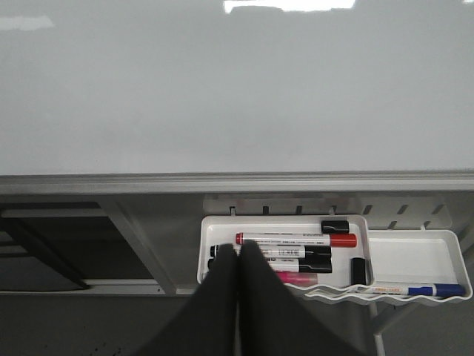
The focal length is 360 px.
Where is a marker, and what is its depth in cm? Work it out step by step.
Pixel: (336, 240)
Edges: (235, 239), (356, 240)
Apparent size = √((356 - 235)² + (240 - 239)²) = 121 px
True size ≈ 14.3 cm
Depth = focal length · true size / apparent size = 360 · 14.3 / 121 = 42.5 cm
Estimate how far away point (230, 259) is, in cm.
9.9
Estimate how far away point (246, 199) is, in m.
0.413
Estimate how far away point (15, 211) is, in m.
0.442
